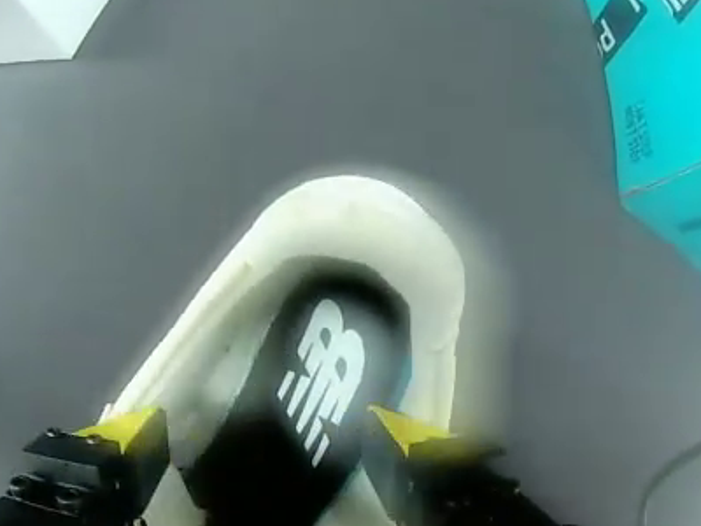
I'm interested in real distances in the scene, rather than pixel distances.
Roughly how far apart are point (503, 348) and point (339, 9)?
0.225m

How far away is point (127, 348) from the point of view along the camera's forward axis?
162 mm

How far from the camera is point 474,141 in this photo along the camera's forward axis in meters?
0.198

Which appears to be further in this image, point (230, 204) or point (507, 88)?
point (507, 88)

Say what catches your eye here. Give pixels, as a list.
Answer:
- black insole (309, 386)

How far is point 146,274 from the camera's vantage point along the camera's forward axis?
0.168 metres

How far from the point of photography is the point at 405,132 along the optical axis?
0.194 metres

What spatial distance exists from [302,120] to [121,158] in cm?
10.4

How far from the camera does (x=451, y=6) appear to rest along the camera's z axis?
0.213 meters

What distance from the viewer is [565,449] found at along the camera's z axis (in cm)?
18.5

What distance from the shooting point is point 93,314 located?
0.529ft

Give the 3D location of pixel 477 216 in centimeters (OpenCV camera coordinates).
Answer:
(7.0, -2.5, 19.3)

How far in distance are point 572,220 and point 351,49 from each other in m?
0.168

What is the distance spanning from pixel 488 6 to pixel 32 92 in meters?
0.343

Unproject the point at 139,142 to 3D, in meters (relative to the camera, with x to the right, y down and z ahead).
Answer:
(-0.115, -0.070, 0.175)

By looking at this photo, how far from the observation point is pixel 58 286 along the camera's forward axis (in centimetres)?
16.0

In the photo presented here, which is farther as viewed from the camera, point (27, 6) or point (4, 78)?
point (4, 78)
